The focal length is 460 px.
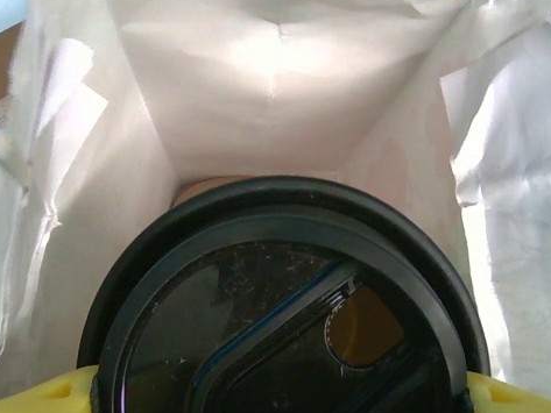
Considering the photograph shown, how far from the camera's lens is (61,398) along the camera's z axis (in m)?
0.076

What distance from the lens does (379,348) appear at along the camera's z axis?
0.086 m

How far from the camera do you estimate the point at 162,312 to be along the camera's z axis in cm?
8.3

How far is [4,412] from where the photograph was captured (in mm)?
71

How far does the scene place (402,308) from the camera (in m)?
0.083

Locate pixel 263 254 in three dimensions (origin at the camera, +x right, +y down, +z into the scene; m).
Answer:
(-0.002, 0.009, 0.085)

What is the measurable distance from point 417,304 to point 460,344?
1.2 cm

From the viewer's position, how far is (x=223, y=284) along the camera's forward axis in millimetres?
84

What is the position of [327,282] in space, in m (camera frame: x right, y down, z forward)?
(0.010, 0.014, 0.083)

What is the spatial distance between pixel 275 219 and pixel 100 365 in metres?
0.041

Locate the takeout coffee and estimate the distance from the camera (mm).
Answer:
(278, 385), 83 mm

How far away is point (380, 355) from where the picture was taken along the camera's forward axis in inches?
3.39

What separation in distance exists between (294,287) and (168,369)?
0.090ft

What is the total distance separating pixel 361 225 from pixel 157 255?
0.042 meters

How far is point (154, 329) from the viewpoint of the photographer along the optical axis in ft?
0.269
